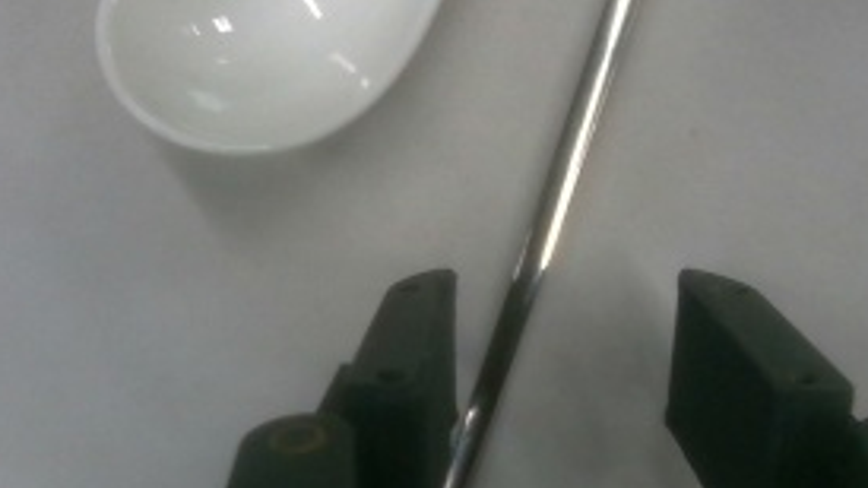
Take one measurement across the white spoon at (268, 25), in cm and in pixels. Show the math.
True size ≈ 5.9 cm
Opposite edges: (96, 25), (429, 25)
Size in the image = 429 - 96 = 333 px
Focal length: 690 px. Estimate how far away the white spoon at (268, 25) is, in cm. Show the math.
Depth = focal length * true size / size in the image = 690 * 5.9 / 333 = 12.2 cm
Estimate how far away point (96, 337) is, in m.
0.12
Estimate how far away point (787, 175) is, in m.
0.12
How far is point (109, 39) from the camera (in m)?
0.12
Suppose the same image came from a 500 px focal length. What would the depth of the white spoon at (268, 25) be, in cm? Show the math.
Depth = focal length * true size / size in the image = 500 * 5.9 / 333 = 8.9 cm
